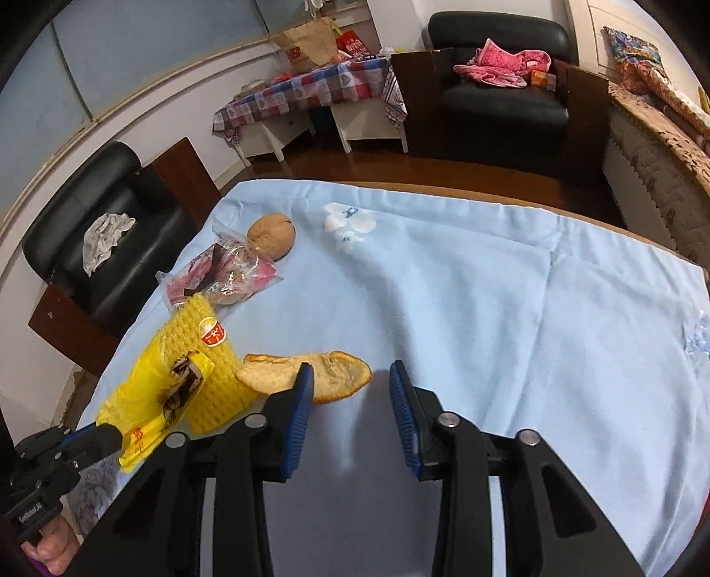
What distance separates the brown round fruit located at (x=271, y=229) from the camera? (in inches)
7.5 in
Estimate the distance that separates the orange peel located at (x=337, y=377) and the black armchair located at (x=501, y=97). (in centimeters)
119.6 cm
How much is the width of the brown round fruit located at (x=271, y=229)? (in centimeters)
3.4 cm
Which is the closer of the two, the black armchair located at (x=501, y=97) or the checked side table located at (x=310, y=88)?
The black armchair
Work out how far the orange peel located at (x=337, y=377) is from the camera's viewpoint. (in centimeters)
12.7 cm
